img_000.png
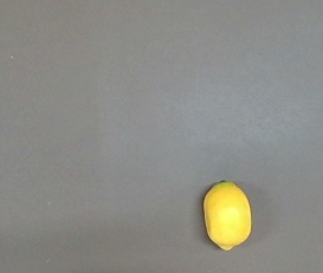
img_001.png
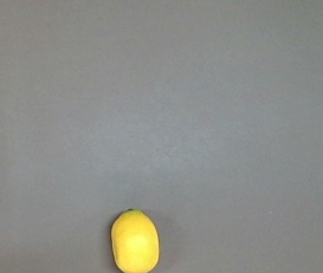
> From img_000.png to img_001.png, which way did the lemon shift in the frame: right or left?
left
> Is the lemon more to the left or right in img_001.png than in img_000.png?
left
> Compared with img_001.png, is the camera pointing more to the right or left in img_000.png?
left
